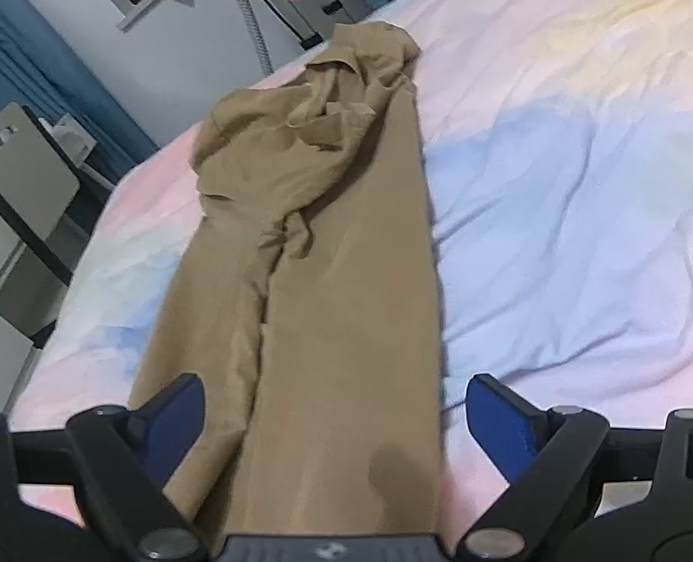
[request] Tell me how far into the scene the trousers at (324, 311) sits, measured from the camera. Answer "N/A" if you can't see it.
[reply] Approximately 0.316 m
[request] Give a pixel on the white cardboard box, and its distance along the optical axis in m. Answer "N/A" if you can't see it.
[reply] N/A
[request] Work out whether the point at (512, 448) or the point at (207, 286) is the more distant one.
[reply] The point at (207, 286)
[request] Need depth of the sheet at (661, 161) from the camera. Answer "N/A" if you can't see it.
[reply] Approximately 0.255 m
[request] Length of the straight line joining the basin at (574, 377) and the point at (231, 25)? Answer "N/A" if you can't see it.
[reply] N/A
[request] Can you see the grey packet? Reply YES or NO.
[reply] NO
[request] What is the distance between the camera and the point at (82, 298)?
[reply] Approximately 0.621 m
